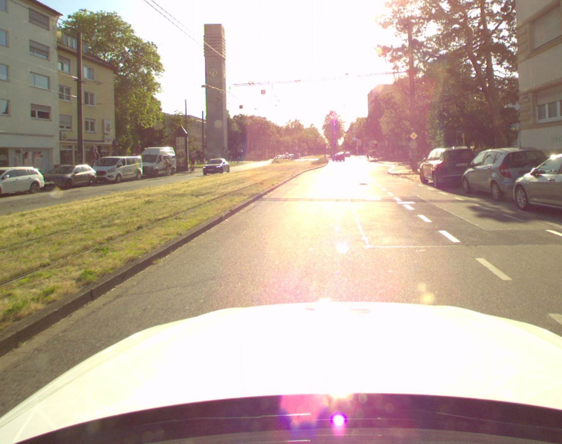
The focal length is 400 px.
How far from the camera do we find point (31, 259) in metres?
5.96

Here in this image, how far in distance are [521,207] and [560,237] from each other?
3.43 metres

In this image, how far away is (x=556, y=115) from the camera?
48.0ft

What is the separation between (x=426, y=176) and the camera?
61.9 feet

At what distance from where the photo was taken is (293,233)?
300 inches

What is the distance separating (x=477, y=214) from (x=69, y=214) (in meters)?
9.89

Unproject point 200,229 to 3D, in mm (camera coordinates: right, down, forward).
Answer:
(-1504, 102, 8226)

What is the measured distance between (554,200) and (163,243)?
7973 millimetres

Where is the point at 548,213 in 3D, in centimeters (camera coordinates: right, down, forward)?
(626, -16, 874)

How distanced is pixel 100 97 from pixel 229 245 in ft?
154

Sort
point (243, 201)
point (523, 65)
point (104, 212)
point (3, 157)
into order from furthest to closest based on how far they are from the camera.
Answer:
point (3, 157) → point (523, 65) → point (243, 201) → point (104, 212)

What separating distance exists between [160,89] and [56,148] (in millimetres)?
29523

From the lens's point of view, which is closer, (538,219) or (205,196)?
(538,219)

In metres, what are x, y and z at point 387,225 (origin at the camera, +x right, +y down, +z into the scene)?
(2.21, 0.07, 8.11)

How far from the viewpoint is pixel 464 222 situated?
8.10 meters

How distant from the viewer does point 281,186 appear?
19.1 meters

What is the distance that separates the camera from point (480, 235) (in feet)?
22.5

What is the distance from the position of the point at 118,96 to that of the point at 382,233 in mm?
53740

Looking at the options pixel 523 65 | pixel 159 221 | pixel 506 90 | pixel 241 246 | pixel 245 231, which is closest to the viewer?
pixel 241 246

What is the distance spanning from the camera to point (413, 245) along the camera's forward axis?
6.29 meters

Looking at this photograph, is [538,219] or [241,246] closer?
[241,246]

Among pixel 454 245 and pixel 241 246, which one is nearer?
pixel 454 245

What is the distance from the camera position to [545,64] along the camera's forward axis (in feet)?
47.5
